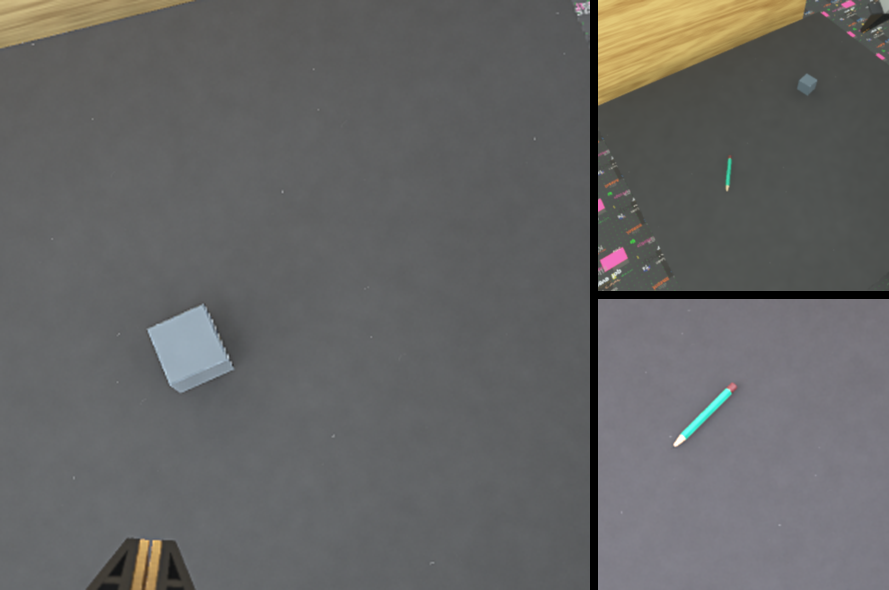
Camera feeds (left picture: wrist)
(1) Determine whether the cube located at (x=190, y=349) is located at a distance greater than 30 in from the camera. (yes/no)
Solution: No.
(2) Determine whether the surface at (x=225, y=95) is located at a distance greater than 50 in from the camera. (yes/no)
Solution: No.
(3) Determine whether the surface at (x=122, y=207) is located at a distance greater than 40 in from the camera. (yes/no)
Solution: No.
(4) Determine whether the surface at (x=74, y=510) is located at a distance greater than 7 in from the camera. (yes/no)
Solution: Yes.
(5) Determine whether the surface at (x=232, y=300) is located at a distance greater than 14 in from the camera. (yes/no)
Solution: Yes.
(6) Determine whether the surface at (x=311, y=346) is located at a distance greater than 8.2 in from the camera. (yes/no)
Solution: Yes.
